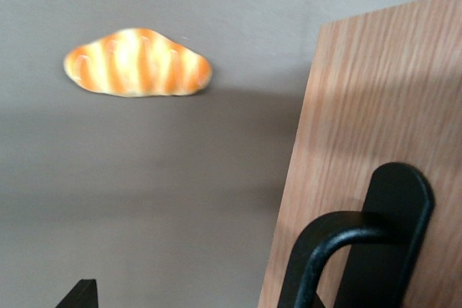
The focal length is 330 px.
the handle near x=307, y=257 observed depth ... 0.121m.
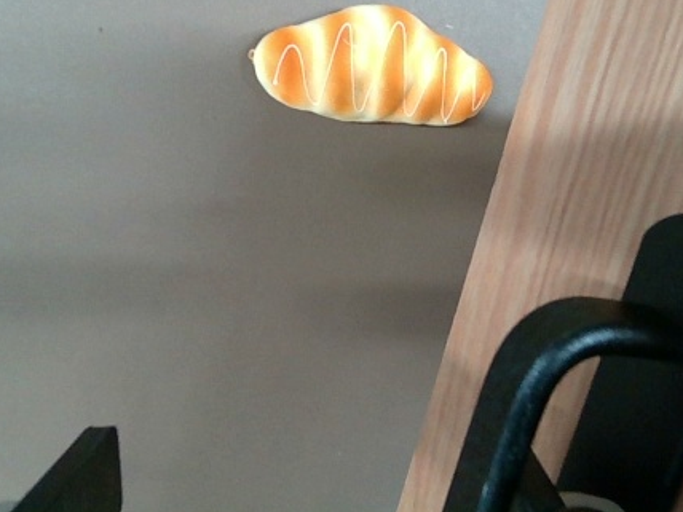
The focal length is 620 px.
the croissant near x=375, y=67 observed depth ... 0.322m.
